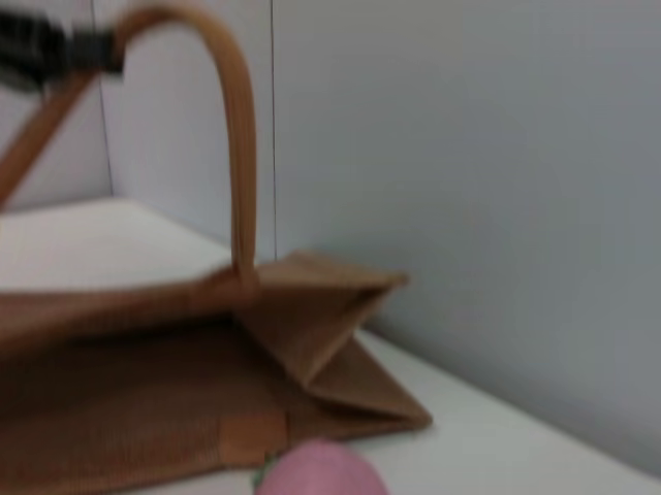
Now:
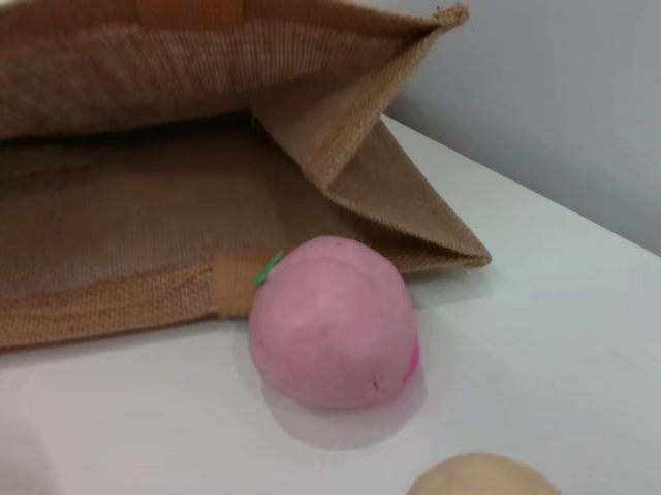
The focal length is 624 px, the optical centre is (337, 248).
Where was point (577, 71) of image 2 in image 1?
[525, 296]
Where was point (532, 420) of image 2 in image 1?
out of view
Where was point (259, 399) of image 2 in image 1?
out of view
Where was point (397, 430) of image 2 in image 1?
out of view
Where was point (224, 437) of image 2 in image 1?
out of view
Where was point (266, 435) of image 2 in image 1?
out of view
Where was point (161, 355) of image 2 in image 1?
out of view
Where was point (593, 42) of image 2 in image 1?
[535, 273]
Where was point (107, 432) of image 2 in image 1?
out of view
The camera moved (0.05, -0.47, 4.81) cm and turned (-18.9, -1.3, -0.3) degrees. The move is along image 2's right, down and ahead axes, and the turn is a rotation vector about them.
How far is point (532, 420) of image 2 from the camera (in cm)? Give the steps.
Match in image 1: out of view, so can't triangulate
Estimated depth ≈ 22.9 cm
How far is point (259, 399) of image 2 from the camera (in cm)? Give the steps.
Match in image 1: out of view, so can't triangulate
Estimated depth ≈ 23.6 cm
